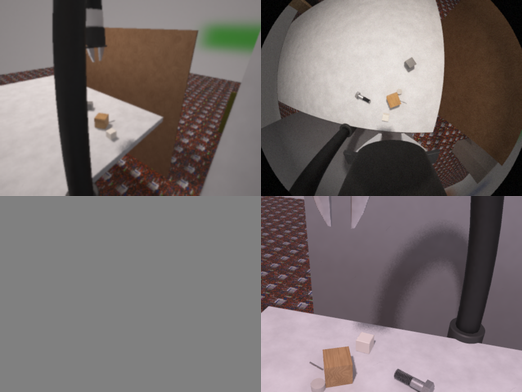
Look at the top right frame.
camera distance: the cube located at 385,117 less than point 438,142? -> yes
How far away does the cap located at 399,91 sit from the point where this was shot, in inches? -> about 16.2in
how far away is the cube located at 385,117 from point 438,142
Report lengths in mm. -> about 1524mm
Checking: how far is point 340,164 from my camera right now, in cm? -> about 39.6cm
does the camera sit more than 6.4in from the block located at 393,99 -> yes
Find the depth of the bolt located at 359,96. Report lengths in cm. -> about 40.4cm
